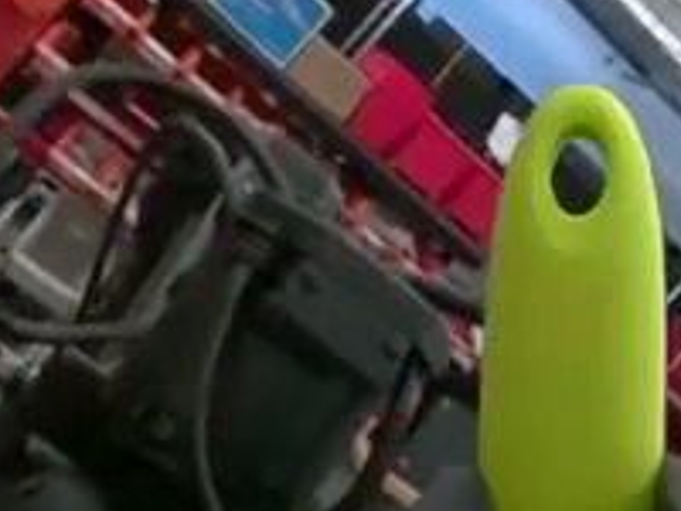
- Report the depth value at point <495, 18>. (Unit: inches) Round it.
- 191 inches from the camera.
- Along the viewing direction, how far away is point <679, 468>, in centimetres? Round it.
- 10 centimetres.
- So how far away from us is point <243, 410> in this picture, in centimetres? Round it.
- Around 26 centimetres.
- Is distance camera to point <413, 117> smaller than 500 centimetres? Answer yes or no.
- Yes.
